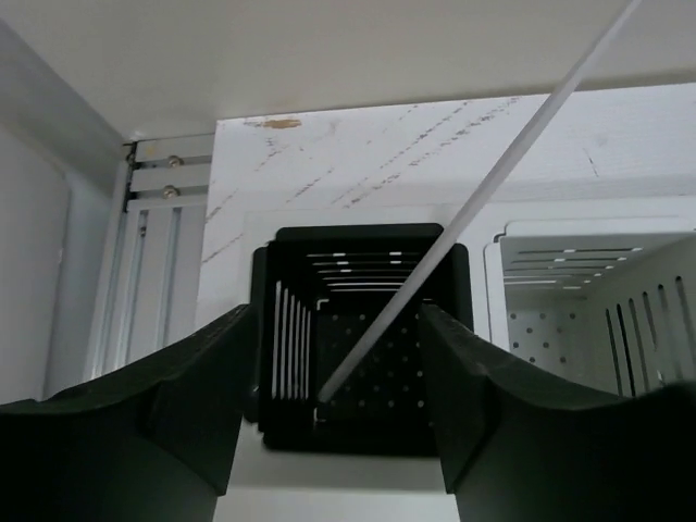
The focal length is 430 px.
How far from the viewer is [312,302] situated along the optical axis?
25.3 cm

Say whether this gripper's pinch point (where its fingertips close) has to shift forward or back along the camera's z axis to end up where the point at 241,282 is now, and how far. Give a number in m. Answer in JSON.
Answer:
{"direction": "forward", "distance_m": 0.020}

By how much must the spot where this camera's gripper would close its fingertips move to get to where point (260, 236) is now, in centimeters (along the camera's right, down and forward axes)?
(-3.1, -2.9, 2.4)

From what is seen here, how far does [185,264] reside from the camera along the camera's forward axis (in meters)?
0.338

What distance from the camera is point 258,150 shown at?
34.5cm

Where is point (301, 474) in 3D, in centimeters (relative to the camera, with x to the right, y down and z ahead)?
(-1.7, 7.2, 14.6)

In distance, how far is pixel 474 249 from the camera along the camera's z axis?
162 mm

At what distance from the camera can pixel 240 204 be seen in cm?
33.1

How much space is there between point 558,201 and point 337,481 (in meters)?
0.132

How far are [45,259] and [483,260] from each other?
1.327 feet

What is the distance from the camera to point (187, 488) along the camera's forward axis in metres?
0.088

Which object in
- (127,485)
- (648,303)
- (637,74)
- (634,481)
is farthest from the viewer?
(637,74)

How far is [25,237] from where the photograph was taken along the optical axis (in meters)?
0.369

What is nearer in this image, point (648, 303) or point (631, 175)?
point (648, 303)

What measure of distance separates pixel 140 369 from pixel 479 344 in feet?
0.250

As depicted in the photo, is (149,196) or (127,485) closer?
(127,485)

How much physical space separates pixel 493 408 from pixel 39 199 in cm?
45.4

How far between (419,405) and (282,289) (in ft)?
0.377

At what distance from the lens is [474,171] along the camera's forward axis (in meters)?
0.318

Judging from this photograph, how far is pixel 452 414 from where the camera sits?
9.7 centimetres

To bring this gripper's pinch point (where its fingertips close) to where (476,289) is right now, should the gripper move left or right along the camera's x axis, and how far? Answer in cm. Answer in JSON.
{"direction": "right", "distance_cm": 5.2}

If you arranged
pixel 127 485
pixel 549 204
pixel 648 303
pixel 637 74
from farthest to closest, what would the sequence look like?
pixel 637 74, pixel 648 303, pixel 549 204, pixel 127 485

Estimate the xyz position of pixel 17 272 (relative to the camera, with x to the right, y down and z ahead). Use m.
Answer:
(-0.284, 0.005, 0.359)

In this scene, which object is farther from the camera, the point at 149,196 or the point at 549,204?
the point at 149,196

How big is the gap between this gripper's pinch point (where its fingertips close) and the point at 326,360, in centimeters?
11.6

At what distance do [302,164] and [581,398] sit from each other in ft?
0.983

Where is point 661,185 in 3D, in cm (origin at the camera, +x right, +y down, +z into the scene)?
(22.1, -5.8, 29.9)
